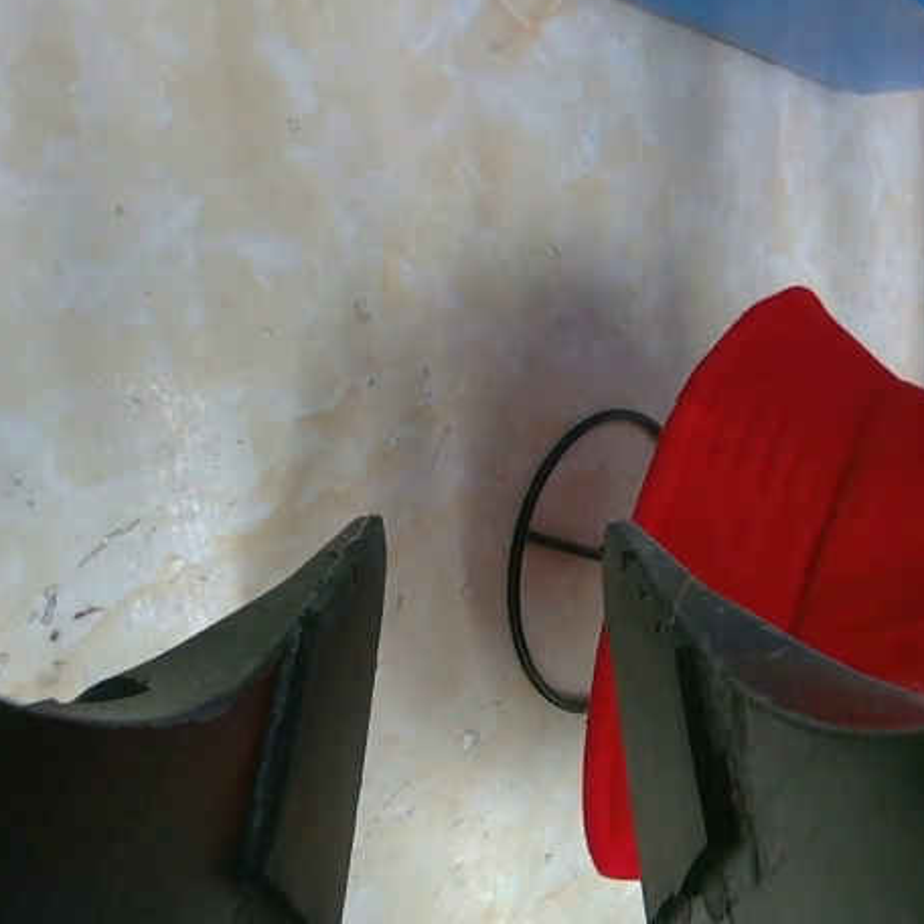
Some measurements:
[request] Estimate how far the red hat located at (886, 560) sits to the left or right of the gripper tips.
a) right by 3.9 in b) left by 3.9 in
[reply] a
